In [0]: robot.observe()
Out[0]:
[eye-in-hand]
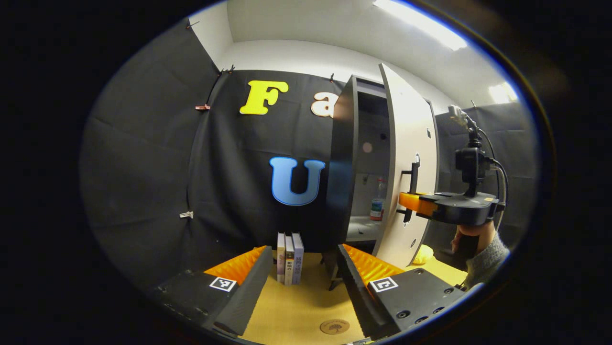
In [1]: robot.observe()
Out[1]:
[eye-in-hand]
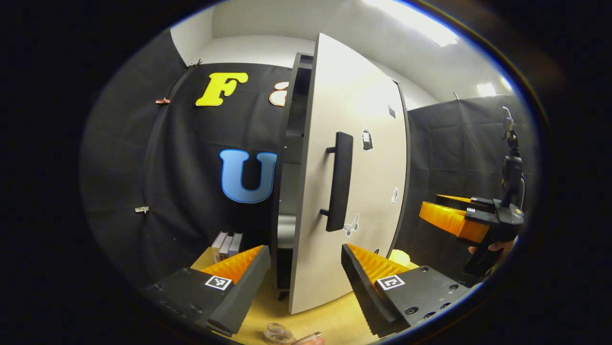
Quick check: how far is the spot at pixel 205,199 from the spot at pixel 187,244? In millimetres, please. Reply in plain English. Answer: The estimated distance from the spot at pixel 187,244 to the spot at pixel 205,199 is 395 millimetres.
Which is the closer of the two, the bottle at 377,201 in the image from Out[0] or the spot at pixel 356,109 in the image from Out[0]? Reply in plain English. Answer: The bottle at 377,201 in the image from Out[0] and the spot at pixel 356,109 in the image from Out[0] differ in depth, and the closer of them is the spot at pixel 356,109 in the image from Out[0].
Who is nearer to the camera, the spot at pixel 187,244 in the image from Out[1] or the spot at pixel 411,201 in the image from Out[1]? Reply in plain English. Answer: Out of the spot at pixel 187,244 in the image from Out[1] and the spot at pixel 411,201 in the image from Out[1], closest to the camera is the spot at pixel 187,244 in the image from Out[1].
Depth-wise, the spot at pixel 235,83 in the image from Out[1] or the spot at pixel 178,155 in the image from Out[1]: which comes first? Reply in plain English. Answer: Of the spot at pixel 235,83 in the image from Out[1] and the spot at pixel 178,155 in the image from Out[1], the one in front from the camera's view is the spot at pixel 178,155 in the image from Out[1].
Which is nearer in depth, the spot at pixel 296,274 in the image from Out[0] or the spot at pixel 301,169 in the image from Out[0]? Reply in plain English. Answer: Of the spot at pixel 301,169 in the image from Out[0] and the spot at pixel 296,274 in the image from Out[0], the one nearer the lens is the spot at pixel 296,274 in the image from Out[0].
